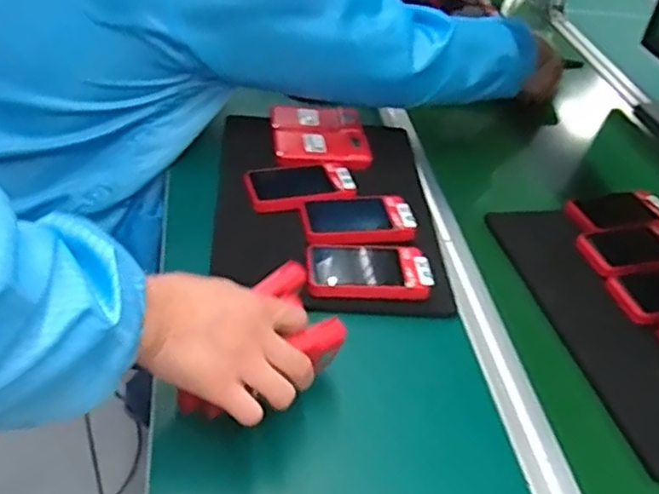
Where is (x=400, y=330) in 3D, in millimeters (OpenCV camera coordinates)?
(68, 80, 630)

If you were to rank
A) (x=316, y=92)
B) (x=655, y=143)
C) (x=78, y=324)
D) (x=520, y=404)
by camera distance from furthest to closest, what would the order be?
(x=655, y=143)
(x=316, y=92)
(x=520, y=404)
(x=78, y=324)

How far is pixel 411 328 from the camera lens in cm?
63.4

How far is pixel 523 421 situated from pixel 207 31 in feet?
1.58

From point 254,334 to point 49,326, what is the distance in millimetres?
195

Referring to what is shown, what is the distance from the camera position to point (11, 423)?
1.099 ft

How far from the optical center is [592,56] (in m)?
1.36

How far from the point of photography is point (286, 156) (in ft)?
2.62

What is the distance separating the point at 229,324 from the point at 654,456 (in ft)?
1.22

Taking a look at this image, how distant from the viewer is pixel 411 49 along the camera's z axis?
749 mm

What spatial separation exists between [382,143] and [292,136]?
0.12 m

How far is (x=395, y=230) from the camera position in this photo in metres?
0.71

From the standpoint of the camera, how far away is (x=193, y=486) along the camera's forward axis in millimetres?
497

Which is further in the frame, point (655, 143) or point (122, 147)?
point (655, 143)

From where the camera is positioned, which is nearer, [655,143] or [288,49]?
[288,49]

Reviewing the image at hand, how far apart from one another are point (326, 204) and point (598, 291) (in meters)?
0.30

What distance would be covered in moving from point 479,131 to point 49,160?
2.194 feet

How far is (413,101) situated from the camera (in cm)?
82.6

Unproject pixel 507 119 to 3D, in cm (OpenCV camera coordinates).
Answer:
(29.2, -20.9, 108.1)

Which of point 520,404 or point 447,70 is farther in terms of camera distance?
point 447,70

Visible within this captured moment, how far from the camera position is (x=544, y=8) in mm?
1375

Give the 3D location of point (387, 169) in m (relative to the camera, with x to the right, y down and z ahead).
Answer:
(0.072, -0.097, 0.810)

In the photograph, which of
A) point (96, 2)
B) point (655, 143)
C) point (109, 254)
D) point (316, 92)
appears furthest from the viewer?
point (655, 143)
